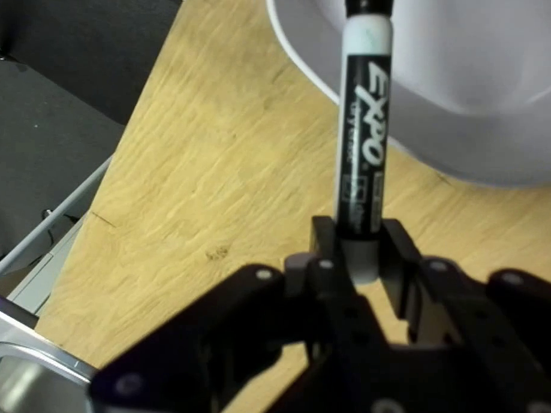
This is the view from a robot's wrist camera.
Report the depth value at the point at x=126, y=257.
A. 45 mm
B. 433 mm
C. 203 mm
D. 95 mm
B

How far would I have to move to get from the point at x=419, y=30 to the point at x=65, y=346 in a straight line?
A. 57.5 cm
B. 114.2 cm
A

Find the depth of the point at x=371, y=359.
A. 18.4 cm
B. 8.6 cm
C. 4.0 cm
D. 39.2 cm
B

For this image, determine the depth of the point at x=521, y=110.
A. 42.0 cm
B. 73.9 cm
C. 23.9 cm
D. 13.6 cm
C

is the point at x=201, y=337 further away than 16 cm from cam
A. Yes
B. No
B

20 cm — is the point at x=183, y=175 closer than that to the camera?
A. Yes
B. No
B

